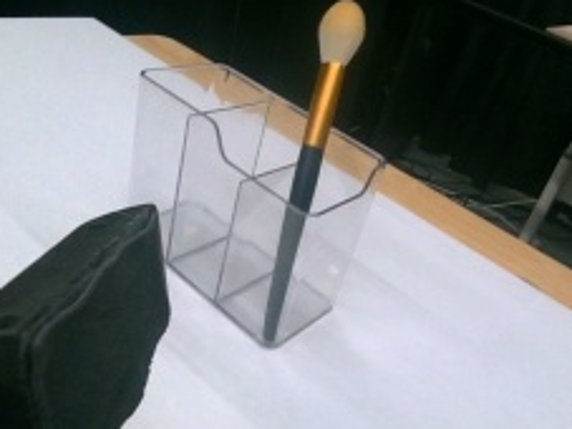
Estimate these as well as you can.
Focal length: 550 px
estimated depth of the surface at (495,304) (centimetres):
37.3
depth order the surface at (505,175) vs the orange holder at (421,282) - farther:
orange holder not visible
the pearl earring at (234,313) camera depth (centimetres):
pearl earring not found
